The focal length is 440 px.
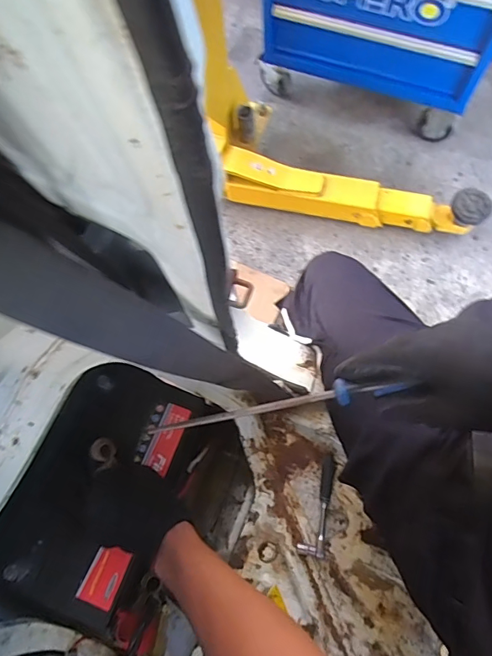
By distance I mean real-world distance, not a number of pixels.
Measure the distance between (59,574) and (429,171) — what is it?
1513 millimetres

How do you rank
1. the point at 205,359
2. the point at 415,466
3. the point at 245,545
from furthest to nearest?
the point at 245,545 > the point at 415,466 > the point at 205,359

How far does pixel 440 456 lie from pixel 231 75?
51.91 inches

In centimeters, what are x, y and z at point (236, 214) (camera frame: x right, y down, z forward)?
(-3.2, -37.9, 147.2)

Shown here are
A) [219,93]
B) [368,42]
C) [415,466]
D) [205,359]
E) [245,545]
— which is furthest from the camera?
[219,93]

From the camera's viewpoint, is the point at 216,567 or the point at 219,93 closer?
the point at 216,567

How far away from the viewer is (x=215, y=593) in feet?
1.300

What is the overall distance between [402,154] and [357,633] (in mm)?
1403

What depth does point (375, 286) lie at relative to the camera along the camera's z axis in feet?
2.045

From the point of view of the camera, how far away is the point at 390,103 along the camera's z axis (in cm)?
148.0

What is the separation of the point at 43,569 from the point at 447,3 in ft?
4.682

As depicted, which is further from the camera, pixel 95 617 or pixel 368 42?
pixel 368 42

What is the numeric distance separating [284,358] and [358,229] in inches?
36.78

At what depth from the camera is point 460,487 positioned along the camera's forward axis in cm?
42.5

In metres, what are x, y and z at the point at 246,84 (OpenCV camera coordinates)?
(0.001, -0.863, 1.567)

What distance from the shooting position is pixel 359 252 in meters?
1.411

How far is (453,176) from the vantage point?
1.473 metres

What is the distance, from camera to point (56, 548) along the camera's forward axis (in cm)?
54.3

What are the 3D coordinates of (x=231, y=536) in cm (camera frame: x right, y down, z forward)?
(-2.0, 28.6, 60.6)

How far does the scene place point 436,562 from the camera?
1.345 feet

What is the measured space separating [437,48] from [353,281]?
3.130 feet

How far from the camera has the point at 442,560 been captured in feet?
1.337

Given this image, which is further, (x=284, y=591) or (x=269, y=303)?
(x=269, y=303)
